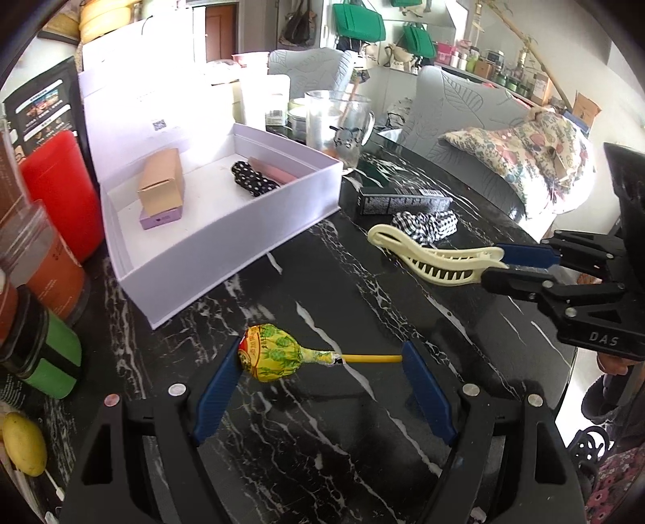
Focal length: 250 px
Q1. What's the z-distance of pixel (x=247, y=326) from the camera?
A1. around 173 millimeters

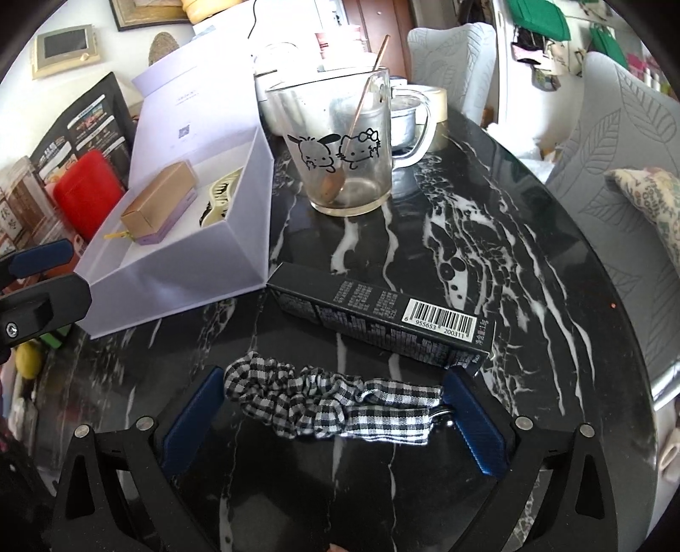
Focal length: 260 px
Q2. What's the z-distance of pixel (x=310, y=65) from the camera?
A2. around 243 millimeters

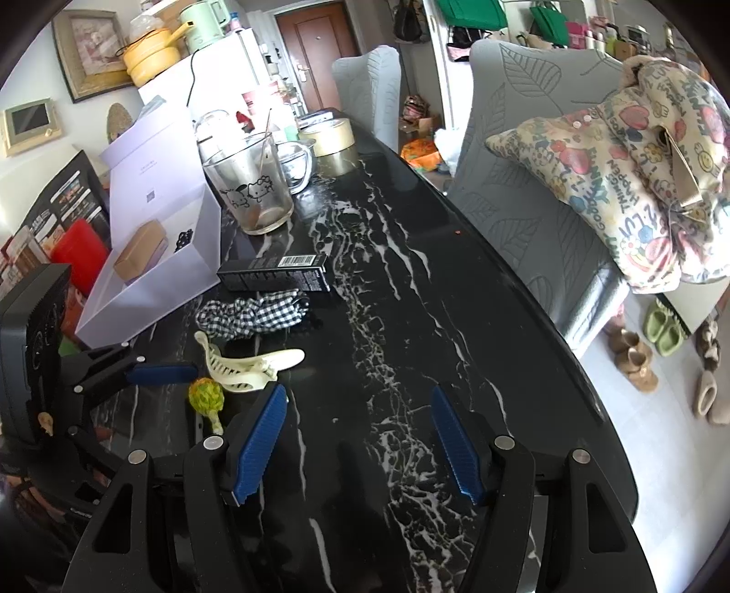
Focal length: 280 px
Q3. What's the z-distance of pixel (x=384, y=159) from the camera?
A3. around 390 millimeters

